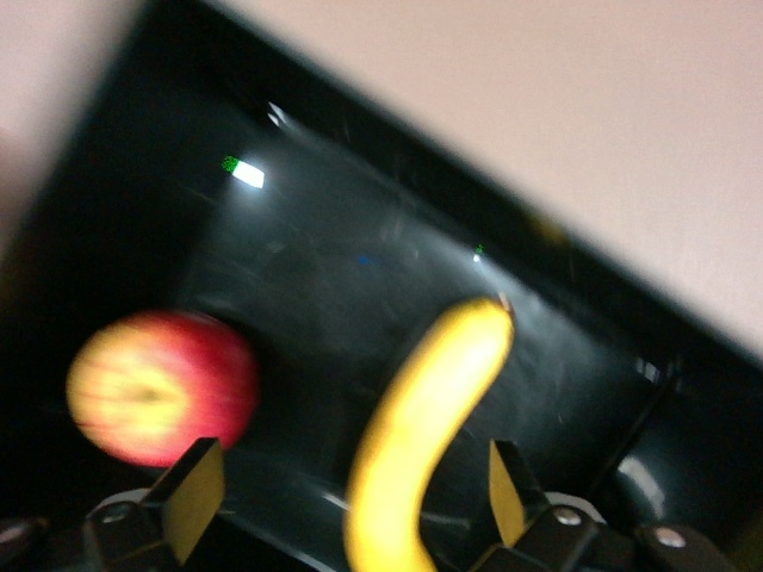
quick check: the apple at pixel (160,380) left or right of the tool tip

Left, judging by the image.

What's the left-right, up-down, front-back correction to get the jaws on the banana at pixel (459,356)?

Move the gripper 1.8 inches right, 1.0 inches up and 2.3 inches forward.

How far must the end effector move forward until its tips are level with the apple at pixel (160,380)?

1.5 inches.

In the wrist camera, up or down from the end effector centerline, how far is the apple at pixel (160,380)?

I'd say 0.8 inches up.

